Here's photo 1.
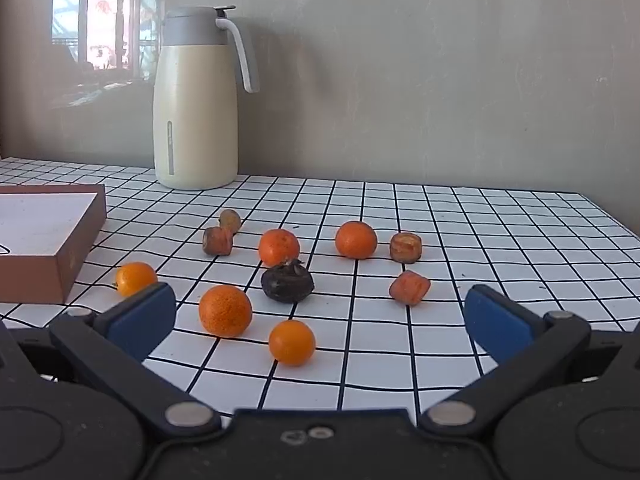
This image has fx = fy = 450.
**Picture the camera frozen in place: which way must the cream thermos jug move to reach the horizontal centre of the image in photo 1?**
right

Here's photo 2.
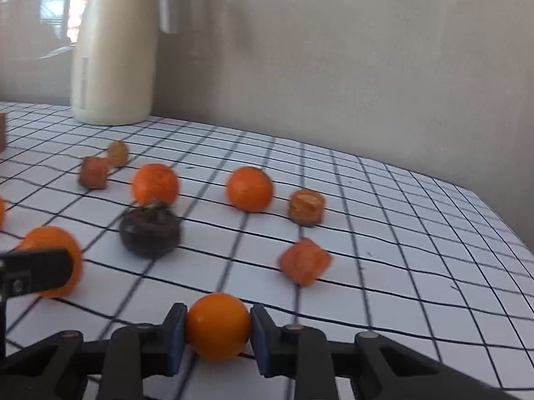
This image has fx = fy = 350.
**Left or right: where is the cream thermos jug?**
left

